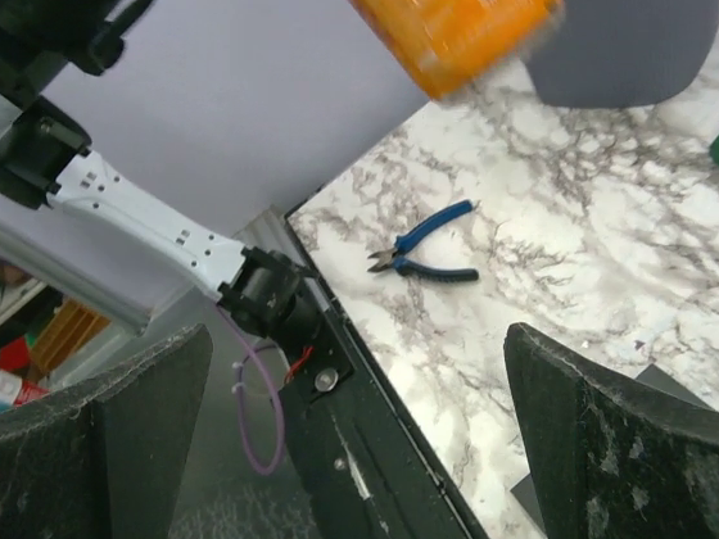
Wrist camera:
Prompt: Depth to the spot at pixel 408,297, please. Round it. Reply in plain English.
Response: The camera sees the spot at pixel 408,297 at a depth of 61 centimetres.

Prompt: The spot at pixel 524,78 and the spot at pixel 661,208: which is further from the camera? Reply in plain English.
Response: Checking the spot at pixel 524,78 against the spot at pixel 661,208, the farther from the camera turns out to be the spot at pixel 524,78.

Prompt: Depth reading at the spot at pixel 263,393? Round it. Reply in plain English.
Response: Judging by eye, the spot at pixel 263,393 is 64 centimetres from the camera.

Prompt: distance from camera to the spot at pixel 627,119? Round it. Reply in plain English.
Response: Relative to the camera, the spot at pixel 627,119 sits at a depth of 59 centimetres.

Prompt: Please estimate how far the spot at pixel 263,393 lies from the spot at pixel 661,208. Round it. Reply in plain English.
Response: distance from the spot at pixel 263,393 to the spot at pixel 661,208 is roughly 50 centimetres

Prompt: Depth ordering question: the spot at pixel 362,250 in front of the spot at pixel 485,494 relative to the camera? Write 1 for yes and 0 for no.
Response: 0

Prompt: How much is the distance from the spot at pixel 524,78 to the spot at pixel 485,494? Round it. Reply in plain English.
Response: The distance from the spot at pixel 524,78 to the spot at pixel 485,494 is 57 centimetres.

